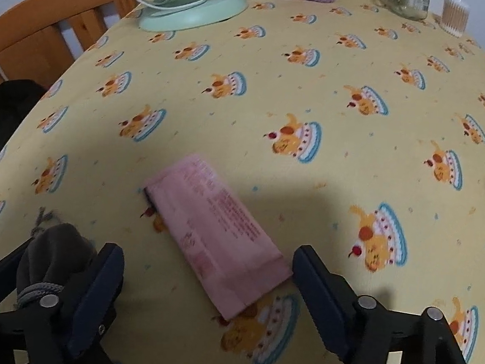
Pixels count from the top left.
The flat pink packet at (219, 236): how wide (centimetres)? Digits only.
4
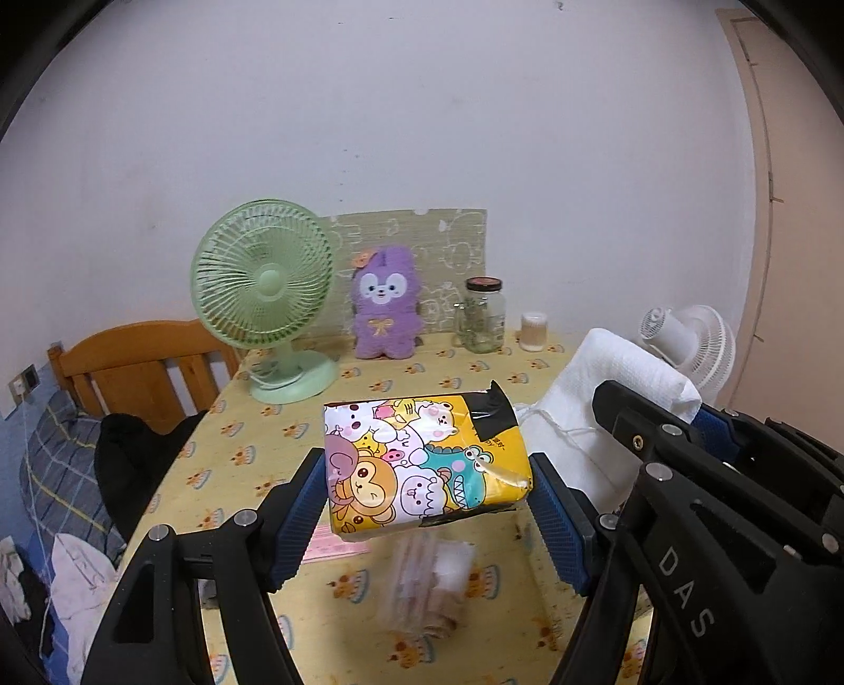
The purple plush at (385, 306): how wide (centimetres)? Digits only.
12
